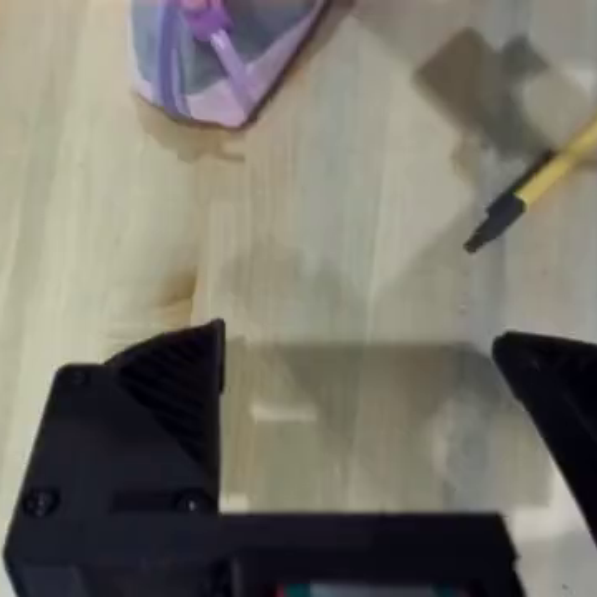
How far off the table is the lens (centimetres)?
around 31.6 centimetres
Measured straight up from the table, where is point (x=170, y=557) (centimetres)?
around 22.8 centimetres
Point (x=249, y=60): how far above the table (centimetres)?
around 3.4 centimetres
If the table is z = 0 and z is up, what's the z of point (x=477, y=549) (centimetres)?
around 22.5 centimetres
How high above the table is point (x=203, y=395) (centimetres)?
around 18.2 centimetres
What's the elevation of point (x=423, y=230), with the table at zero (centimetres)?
around 0.0 centimetres
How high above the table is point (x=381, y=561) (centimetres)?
around 22.7 centimetres
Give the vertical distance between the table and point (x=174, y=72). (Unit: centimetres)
around 4.3 centimetres
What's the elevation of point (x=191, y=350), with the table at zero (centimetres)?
around 16.6 centimetres
